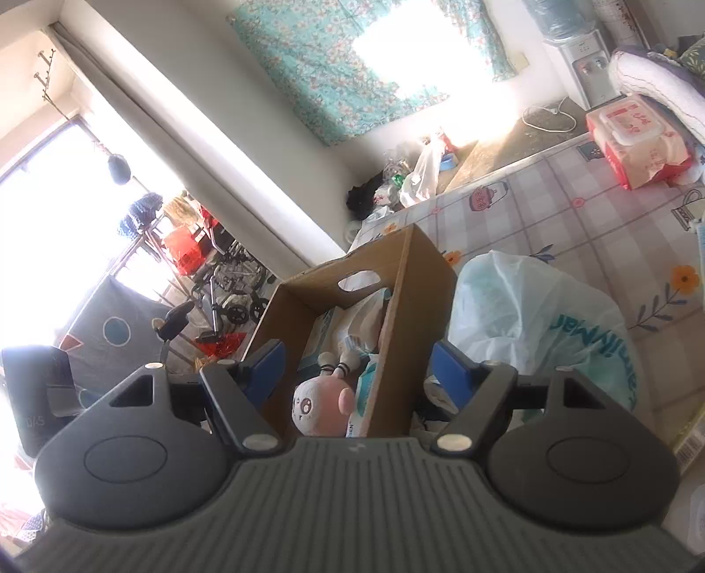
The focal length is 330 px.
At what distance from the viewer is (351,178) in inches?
83.15

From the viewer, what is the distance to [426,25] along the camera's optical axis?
1.256 m

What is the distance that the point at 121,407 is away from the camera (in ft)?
0.206

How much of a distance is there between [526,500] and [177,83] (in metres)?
1.872

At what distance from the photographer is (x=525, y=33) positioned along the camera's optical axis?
108.2cm

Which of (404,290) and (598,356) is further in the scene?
(404,290)

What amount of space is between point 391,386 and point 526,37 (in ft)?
5.432

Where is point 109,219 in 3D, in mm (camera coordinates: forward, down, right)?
(2255, -448, -2183)

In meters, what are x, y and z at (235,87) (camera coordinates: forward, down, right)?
(1.594, -1.063, -0.703)

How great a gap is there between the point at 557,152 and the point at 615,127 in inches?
6.16

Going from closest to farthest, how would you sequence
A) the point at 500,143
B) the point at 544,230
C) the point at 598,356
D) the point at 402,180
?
the point at 598,356 < the point at 544,230 < the point at 500,143 < the point at 402,180

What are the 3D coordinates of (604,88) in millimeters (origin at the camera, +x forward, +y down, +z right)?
(953, -799, 1093)

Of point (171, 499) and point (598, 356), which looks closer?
point (171, 499)

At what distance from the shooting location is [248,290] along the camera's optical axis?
2242mm

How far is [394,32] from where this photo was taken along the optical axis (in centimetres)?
134.1

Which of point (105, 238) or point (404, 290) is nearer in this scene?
point (404, 290)

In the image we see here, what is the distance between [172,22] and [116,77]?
470 millimetres

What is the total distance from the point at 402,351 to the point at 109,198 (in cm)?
304.6

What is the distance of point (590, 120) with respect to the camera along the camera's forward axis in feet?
1.232

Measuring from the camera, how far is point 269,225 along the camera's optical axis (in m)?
1.919

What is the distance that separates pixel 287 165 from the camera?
5.763 ft

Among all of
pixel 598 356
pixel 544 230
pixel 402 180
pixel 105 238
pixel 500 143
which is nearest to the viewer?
pixel 598 356

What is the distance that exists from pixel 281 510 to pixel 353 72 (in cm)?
193.3
